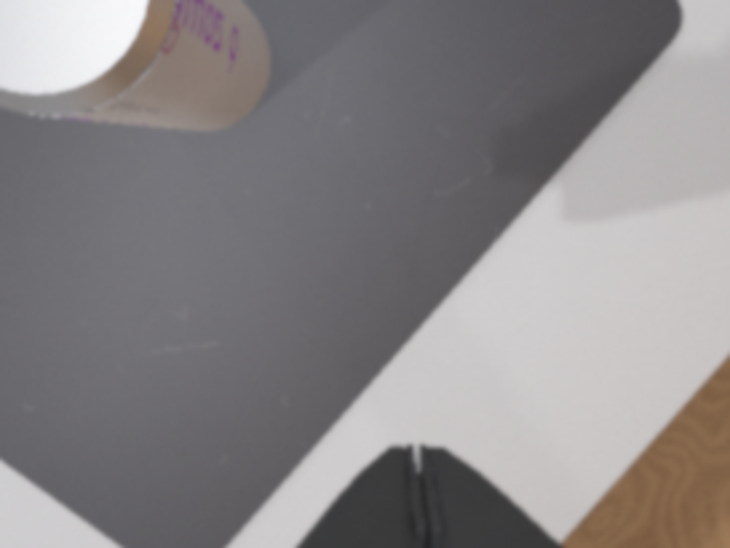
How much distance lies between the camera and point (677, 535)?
369 millimetres

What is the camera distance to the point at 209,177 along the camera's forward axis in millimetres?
259

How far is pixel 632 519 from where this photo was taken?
40.8 cm

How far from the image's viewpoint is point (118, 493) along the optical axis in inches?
11.27

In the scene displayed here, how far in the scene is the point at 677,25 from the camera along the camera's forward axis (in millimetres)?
248

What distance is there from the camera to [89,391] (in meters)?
0.277
